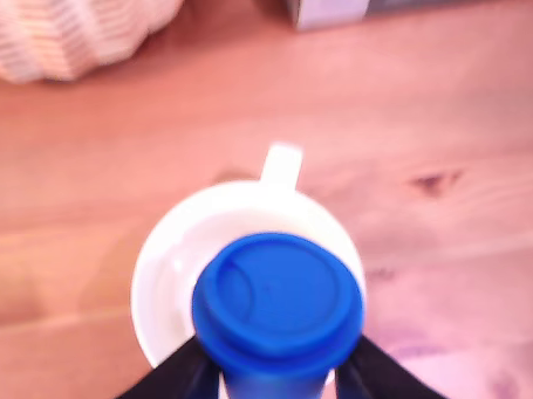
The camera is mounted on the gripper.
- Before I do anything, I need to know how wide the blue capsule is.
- 29 mm
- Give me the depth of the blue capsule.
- 95 mm
